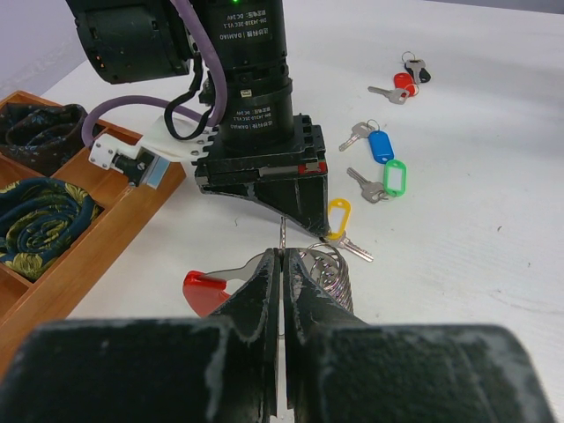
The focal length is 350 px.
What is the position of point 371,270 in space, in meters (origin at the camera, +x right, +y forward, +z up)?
(0.074, 0.301, -0.052)

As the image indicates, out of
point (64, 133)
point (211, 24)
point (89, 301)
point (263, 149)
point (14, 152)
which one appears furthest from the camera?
point (64, 133)

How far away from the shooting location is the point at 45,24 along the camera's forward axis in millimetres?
515

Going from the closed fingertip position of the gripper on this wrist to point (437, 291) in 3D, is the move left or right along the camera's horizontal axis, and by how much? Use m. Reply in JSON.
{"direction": "right", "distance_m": 0.128}

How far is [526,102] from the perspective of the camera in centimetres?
40.7

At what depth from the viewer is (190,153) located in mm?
256

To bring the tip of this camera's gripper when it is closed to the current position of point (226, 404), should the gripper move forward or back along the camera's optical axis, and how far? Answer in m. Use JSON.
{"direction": "back", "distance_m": 0.113}

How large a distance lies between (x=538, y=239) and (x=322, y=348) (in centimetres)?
35.0

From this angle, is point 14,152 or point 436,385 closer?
point 436,385

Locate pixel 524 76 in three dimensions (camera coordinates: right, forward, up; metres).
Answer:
(0.304, 0.436, 0.173)

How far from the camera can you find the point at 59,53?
545mm

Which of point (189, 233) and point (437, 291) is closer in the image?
point (437, 291)

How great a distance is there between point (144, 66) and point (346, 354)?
22.6cm

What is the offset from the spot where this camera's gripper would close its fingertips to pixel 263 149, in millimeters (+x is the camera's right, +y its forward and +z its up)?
(-15, 97, 63)

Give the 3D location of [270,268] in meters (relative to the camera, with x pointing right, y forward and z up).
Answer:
(-0.006, 0.115, -0.019)

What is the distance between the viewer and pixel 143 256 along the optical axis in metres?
0.33

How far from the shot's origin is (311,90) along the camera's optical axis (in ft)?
1.50

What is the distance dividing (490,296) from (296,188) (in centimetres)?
18.2

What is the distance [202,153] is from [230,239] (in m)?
0.11

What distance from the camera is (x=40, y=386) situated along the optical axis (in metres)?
0.03

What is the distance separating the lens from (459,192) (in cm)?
34.1

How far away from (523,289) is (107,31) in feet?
1.15

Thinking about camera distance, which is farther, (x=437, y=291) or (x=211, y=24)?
(x=437, y=291)

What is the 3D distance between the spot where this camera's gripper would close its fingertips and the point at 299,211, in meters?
0.15

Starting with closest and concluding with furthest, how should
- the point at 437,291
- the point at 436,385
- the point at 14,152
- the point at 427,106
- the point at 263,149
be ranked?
the point at 436,385 → the point at 263,149 → the point at 437,291 → the point at 14,152 → the point at 427,106

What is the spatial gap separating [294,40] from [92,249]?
41.8 cm

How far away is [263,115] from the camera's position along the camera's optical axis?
9.14 inches
